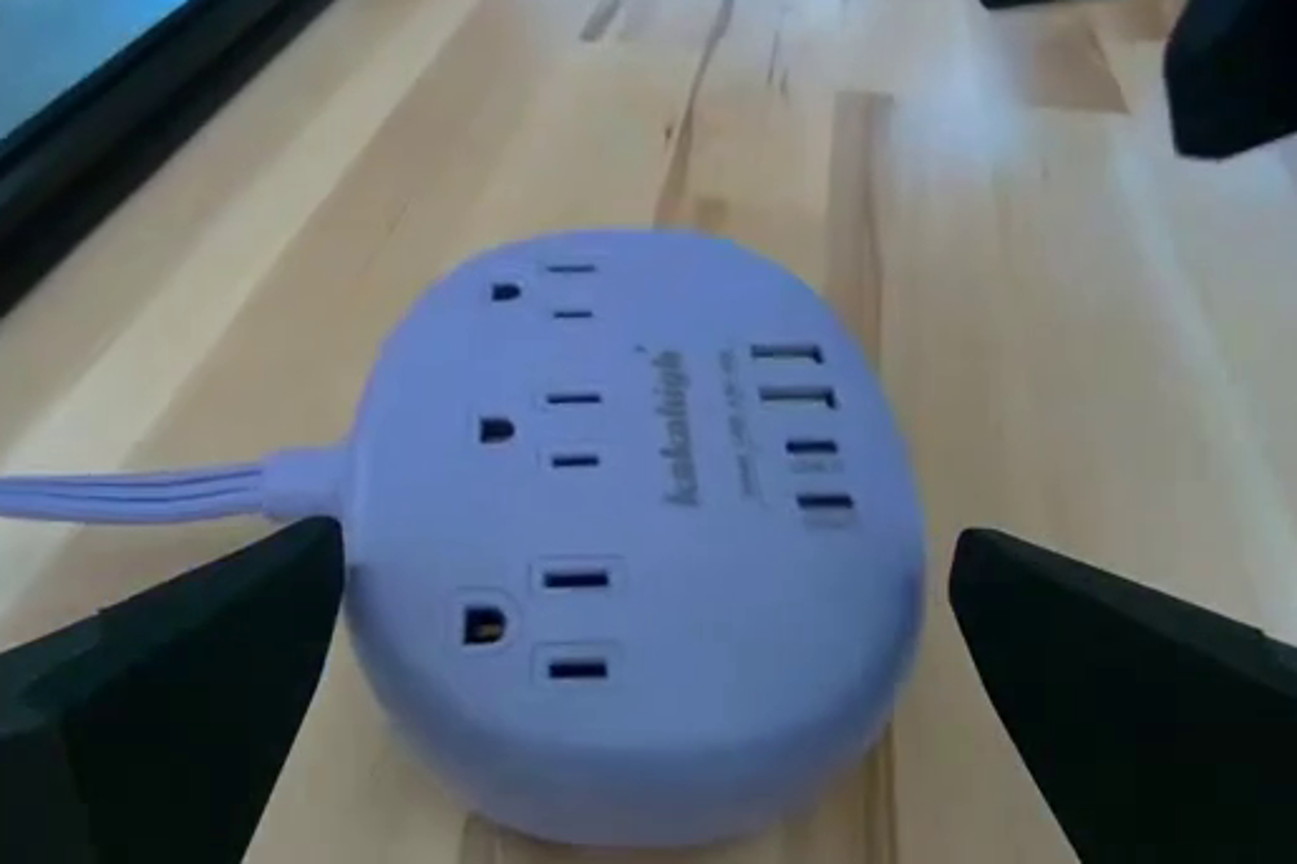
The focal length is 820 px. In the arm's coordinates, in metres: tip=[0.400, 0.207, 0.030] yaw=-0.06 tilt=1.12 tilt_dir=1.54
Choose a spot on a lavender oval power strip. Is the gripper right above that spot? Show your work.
Lavender oval power strip: at (635, 497)
Going straight down, the gripper lands at: (653, 561)
Error right in the image ≈ -0.003 m
Error up in the image ≈ 0.010 m
Image right, in the arm's axes = (cos(yaw), sin(yaw)) = (cos(-0.06), sin(-0.06)) = (0.998, -0.060)
Image up, in the arm's axes = (-sin(yaw), cos(yaw)) = (0.060, 0.998)
Move = error right × image right + error up × image up = -0.003 × (0.998, -0.060) + 0.010 × (0.060, 0.998) = (-0.002, 0.010) m
New position = tip + move = (0.400, 0.207) + (-0.002, 0.010) = (0.398, 0.217) m
Length of the move = √((-0.002)² + 0.010²) = 0.010 m
Lined up (within 0.02 m)? 0.010 < 0.02, so yes
